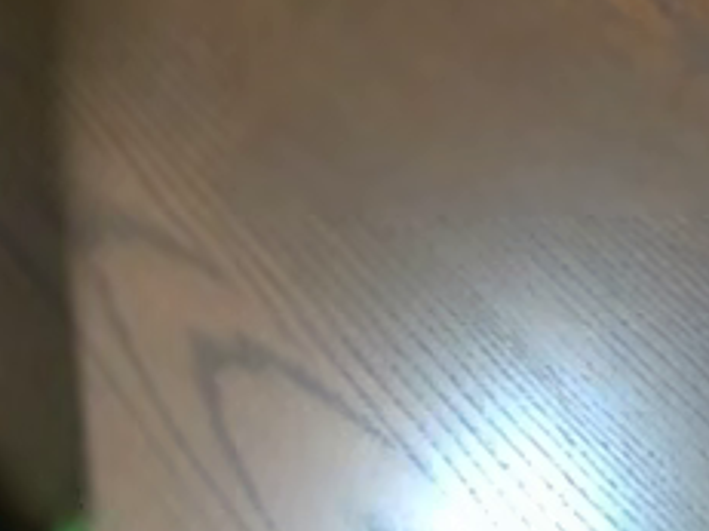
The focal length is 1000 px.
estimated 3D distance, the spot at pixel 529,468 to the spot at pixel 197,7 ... 239 mm
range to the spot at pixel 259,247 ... 430 mm
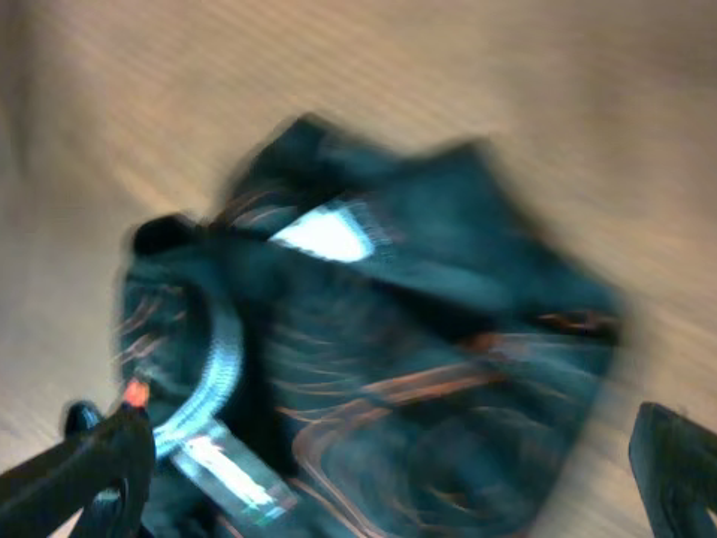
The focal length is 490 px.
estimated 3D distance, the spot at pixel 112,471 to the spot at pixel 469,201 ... 173 mm
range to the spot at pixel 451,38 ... 209 mm
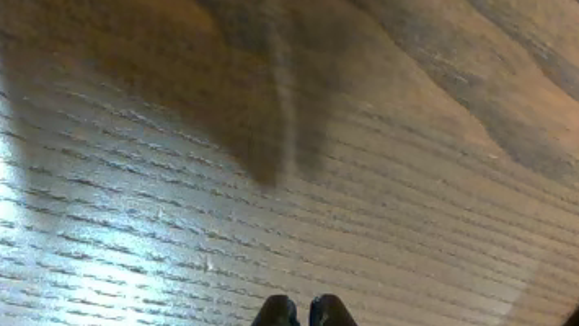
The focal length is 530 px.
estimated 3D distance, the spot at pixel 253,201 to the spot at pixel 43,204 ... 41 mm
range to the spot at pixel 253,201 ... 114 mm
